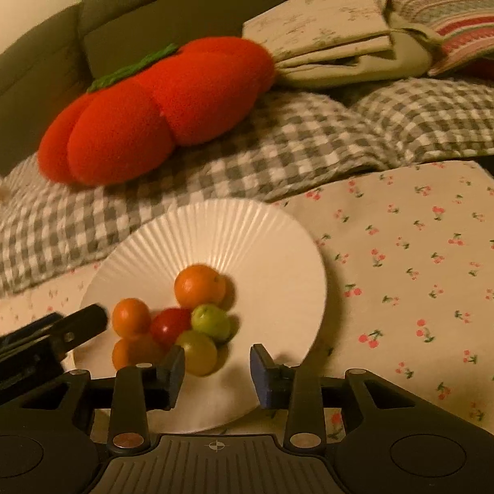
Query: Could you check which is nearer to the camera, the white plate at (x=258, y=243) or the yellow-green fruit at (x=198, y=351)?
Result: The nearer one is the yellow-green fruit.
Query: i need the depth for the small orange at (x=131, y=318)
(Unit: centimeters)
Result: Estimated at 23.1 centimeters.
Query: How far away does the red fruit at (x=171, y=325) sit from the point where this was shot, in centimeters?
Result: Roughly 22.6 centimeters from the viewpoint.
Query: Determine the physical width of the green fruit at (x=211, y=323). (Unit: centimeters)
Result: Somewhere near 2.1 centimeters.
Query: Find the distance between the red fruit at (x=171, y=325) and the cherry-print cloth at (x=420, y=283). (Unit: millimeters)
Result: 204 millimeters or so.
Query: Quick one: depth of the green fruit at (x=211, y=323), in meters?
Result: About 0.215 meters from the camera.
